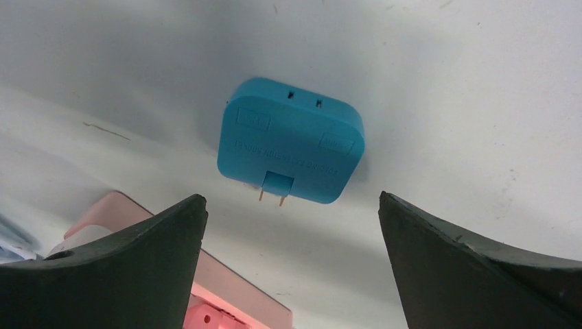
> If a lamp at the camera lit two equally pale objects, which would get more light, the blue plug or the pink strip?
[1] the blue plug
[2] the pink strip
1
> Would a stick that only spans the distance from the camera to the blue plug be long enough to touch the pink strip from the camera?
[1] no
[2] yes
1
